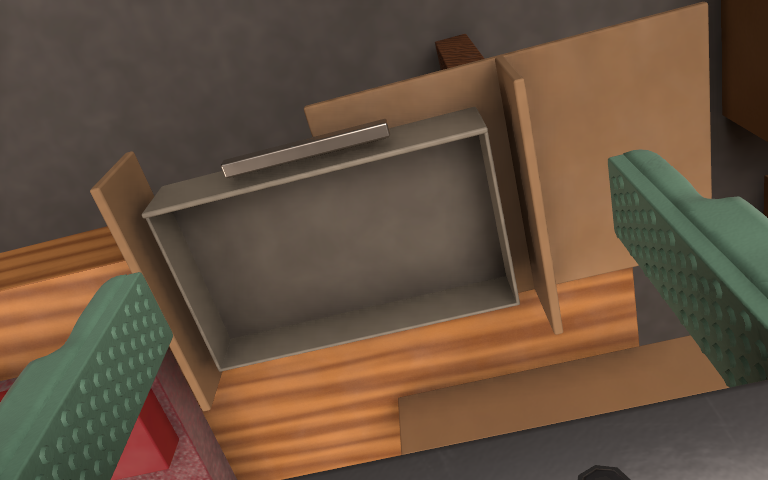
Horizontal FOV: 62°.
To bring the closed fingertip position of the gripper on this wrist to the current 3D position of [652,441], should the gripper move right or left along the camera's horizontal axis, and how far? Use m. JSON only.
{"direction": "right", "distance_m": 0.026}

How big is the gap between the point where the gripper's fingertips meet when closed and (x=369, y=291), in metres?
0.435

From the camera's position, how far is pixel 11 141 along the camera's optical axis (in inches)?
50.08

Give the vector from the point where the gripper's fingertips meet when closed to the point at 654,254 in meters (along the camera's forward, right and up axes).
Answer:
(-0.029, 0.054, 0.000)

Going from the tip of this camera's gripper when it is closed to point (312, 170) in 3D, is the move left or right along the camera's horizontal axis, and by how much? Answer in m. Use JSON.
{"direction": "left", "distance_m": 0.052}

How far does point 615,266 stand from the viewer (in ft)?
1.934

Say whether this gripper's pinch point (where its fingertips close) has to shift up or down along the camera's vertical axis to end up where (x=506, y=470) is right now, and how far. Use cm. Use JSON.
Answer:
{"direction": "down", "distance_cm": 1.9}

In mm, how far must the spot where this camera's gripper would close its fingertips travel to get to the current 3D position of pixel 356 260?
418

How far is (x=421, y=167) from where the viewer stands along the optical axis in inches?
20.88

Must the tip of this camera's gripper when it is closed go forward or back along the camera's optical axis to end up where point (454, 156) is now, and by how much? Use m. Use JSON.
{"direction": "forward", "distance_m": 0.374}

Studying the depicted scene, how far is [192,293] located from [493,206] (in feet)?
0.870

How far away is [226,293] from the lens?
1.912ft

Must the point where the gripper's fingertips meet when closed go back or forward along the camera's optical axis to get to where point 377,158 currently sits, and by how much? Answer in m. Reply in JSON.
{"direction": "forward", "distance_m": 0.321}

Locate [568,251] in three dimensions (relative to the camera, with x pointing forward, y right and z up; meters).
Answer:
(0.581, 0.167, -0.010)

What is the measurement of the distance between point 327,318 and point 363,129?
0.200 meters

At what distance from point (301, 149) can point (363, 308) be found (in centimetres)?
18.0

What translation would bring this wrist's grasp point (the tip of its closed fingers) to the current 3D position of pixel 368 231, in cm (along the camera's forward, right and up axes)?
(40.4, -1.2, 1.0)

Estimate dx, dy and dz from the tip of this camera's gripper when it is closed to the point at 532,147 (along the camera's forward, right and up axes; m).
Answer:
(0.305, 0.108, 0.069)

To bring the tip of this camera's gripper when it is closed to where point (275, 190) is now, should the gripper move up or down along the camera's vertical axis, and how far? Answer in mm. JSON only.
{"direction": "up", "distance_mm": 44}

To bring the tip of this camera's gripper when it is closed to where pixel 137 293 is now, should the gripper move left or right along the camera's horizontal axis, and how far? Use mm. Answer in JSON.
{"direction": "left", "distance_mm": 55}
